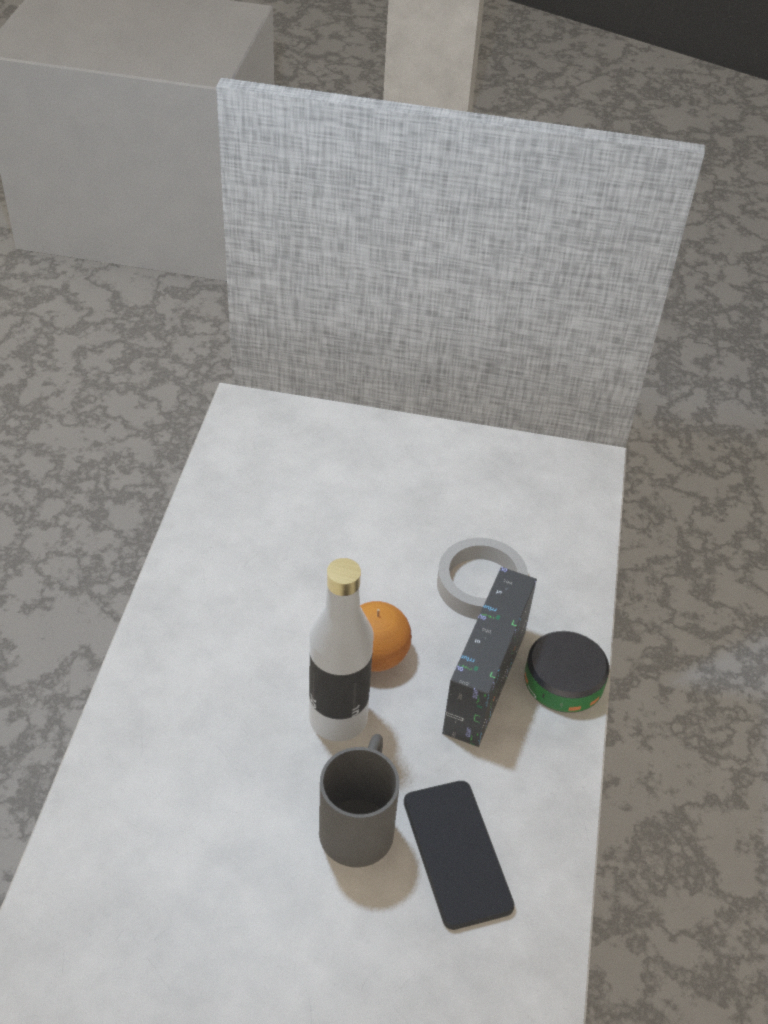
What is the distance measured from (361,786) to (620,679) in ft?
4.023

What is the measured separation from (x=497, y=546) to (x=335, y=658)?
324 mm

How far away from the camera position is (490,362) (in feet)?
5.285

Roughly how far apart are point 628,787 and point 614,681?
0.730 ft

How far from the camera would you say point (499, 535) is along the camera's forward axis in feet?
4.731

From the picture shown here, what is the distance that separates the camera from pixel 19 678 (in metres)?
2.250

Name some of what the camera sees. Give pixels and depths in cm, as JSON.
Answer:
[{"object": "bottle", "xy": [340, 657], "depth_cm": 114.1}, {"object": "mug", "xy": [358, 793], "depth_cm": 118.8}]

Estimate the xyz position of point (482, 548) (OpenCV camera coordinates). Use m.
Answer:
(0.111, 0.041, 1.402)

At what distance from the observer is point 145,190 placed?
2913mm

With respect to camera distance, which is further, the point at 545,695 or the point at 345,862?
the point at 545,695

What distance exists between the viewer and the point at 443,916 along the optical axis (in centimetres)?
111.7

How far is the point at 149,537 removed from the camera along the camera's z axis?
8.178 feet

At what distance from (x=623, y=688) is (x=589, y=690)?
3.531 feet

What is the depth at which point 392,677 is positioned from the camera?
1300mm

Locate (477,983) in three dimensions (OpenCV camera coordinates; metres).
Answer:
(0.082, 0.412, 1.085)

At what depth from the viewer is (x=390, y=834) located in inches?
44.98

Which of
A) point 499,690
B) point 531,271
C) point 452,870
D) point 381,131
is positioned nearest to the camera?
point 452,870
